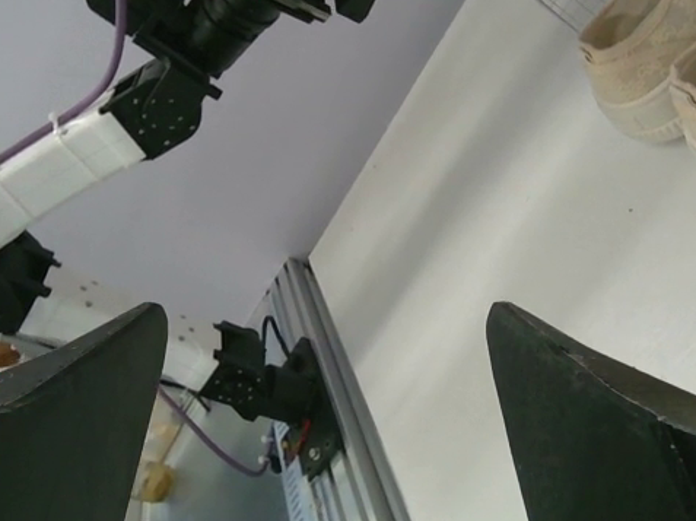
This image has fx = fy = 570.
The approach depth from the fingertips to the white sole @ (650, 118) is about twenty-two centimetres.
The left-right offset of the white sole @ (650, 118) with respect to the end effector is twenty-one centimetres to the right.
